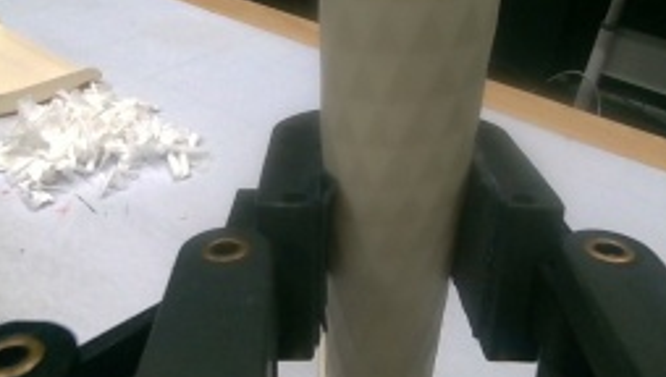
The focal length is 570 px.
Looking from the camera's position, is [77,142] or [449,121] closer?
[449,121]

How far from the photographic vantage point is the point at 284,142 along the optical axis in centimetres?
9.4

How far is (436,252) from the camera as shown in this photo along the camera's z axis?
0.090 meters

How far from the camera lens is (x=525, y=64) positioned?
1877 millimetres

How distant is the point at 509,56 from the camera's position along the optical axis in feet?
6.295

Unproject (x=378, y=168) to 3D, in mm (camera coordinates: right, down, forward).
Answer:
(6, -3, 80)

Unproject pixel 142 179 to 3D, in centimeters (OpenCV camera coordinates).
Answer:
(-12.4, -0.6, 37.2)

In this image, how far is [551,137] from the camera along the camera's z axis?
45.3 centimetres

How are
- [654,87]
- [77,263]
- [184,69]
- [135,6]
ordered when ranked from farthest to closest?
[654,87] → [135,6] → [184,69] → [77,263]

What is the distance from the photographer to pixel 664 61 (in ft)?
5.054

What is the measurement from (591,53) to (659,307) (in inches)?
72.68

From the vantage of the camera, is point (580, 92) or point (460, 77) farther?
point (580, 92)

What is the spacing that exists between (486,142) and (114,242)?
27.7cm

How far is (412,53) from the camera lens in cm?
7.0

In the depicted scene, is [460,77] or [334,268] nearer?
[460,77]

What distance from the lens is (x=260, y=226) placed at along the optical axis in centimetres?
7.7

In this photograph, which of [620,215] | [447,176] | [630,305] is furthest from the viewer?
[620,215]

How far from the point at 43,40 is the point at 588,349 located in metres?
0.578

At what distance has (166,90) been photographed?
0.469m

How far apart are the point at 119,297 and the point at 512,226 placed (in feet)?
0.845

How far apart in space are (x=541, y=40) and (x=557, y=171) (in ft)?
5.048

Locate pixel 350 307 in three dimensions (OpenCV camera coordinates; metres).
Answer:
(0.003, 0.020, 0.097)

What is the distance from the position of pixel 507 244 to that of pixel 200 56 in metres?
0.492
